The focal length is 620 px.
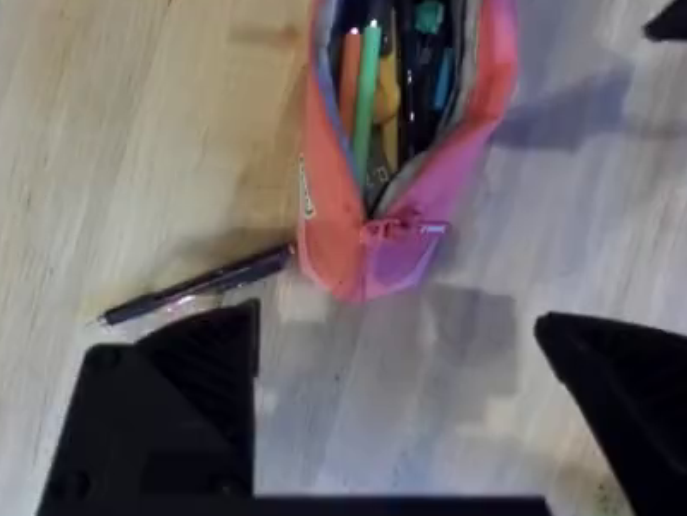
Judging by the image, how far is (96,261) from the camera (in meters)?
0.40

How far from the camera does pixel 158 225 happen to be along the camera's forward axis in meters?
0.40

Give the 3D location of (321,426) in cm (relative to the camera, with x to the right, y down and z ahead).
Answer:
(-1.5, 10.8, 39.8)

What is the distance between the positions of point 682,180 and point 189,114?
1.030 ft

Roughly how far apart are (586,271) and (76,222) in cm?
33.0

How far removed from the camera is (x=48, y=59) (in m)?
0.41

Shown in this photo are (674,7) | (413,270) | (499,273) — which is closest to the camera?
(674,7)

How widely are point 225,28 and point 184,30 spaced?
0.091ft

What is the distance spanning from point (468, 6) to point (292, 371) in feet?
0.77

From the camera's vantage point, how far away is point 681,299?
0.42 metres

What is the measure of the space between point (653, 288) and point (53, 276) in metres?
0.38

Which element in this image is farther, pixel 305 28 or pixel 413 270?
pixel 305 28

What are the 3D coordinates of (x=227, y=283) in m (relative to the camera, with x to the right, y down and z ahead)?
(-0.075, 0.017, 0.396)

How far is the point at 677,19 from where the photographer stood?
8.12 inches

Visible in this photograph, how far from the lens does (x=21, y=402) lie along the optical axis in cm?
39.1

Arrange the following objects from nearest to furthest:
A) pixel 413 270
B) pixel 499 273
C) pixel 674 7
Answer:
pixel 674 7 → pixel 413 270 → pixel 499 273

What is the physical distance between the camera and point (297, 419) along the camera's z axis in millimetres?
398

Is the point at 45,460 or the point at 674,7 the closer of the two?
the point at 674,7

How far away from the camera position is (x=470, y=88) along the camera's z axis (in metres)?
0.35

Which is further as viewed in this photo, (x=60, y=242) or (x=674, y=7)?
(x=60, y=242)

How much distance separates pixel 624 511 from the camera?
0.41 m

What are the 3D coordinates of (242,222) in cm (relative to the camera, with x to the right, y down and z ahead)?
(-6.6, -2.4, 40.6)

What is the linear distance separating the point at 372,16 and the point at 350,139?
7.0cm
